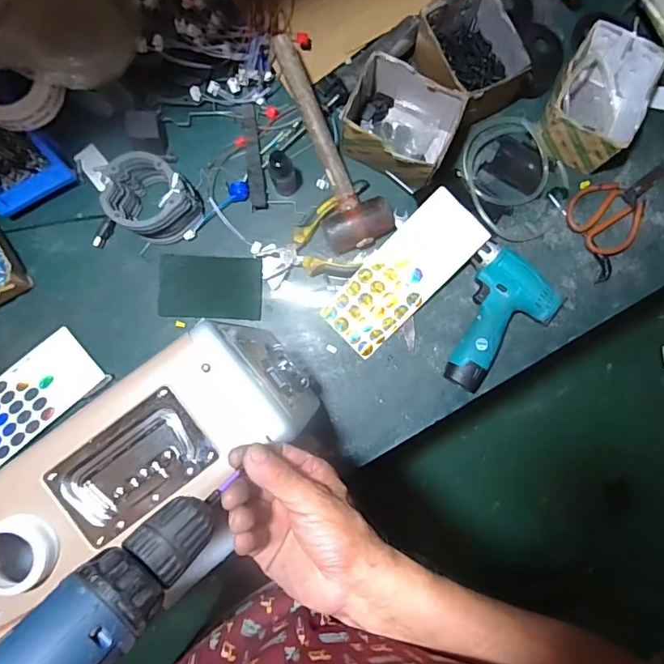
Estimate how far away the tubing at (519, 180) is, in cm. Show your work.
Edges: (485, 125), (538, 239)
Physical size ≈ 18.2 cm
Size in pixels = sqrt((538 - 485)^2 + (239 - 125)^2) = 126 px
Focal length ≈ 470 px
Distance from the camera = focal length * physical size / size in pixels = 470 * 18.2 / 126 = 67.9 cm
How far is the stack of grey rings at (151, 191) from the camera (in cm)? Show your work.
Edges: (108, 163), (187, 230)
Physical size ≈ 14.2 cm
Size in pixels = sqrt((187 - 108)^2 + (230 - 163)^2) = 104 px
Distance from the camera = focal length * physical size / size in pixels = 470 * 14.2 / 104 = 64.2 cm
